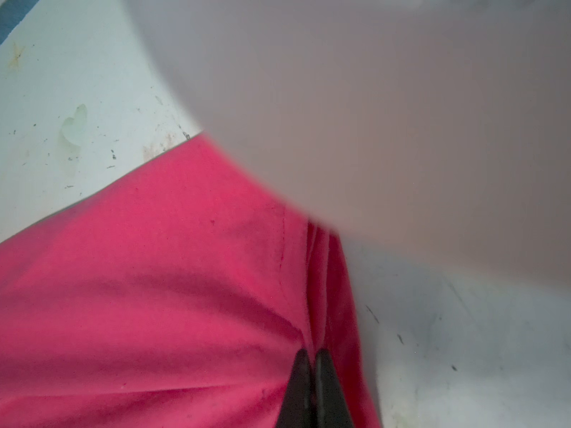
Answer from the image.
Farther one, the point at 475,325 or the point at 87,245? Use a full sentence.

Between the point at 87,245 and the point at 475,325, the one that lies farther from the camera is the point at 87,245.

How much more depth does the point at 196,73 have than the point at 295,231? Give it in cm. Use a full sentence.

From the camera, the point at 196,73 is more distant than the point at 295,231 by 5.1 cm.

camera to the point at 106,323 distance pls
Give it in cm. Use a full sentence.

The point at 106,323 sits 15.6 cm from the camera.

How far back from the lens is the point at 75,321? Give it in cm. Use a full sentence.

From the lens, the point at 75,321 is about 16.7 cm away.

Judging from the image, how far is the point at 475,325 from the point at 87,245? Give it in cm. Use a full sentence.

The estimated distance from the point at 87,245 to the point at 475,325 is 22.4 cm.

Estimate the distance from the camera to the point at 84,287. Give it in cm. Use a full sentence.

The estimated depth of the point at 84,287 from the camera is 16.7 cm.

